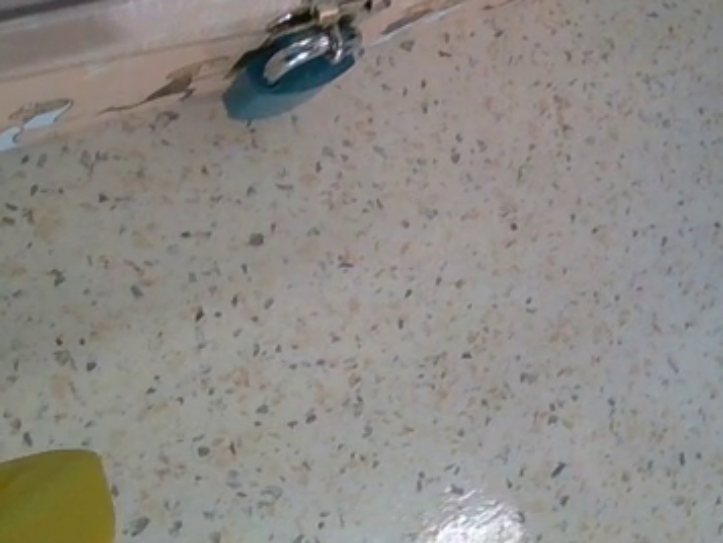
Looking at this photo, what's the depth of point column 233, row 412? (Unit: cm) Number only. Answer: 19.7
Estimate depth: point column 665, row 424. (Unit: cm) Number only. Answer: 24.7
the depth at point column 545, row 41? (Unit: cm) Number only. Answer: 23.9
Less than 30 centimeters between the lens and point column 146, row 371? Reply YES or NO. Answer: YES
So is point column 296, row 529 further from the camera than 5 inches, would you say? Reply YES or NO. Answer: YES
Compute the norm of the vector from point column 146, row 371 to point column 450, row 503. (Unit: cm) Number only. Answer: 8.8
